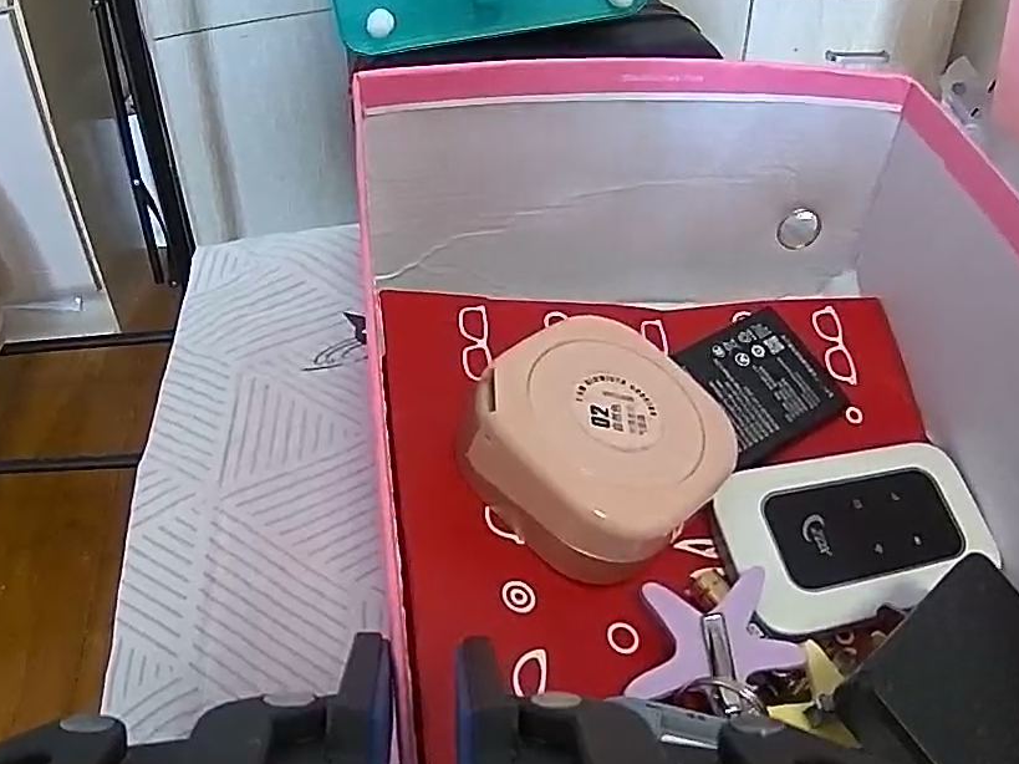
[request] Sweeping your gaze from the left side of the picture, which of the router or the bare red liner would you notice earlier?
[reply] The bare red liner.
[request] Which side of the bare red liner is the router on, right or left?
[reply] Right.
[request] A caption banner slides in from one edge of the photo. From which edge, bottom or top, must it come to cover the router before the battery at x=775, y=385?
[reply] Bottom.
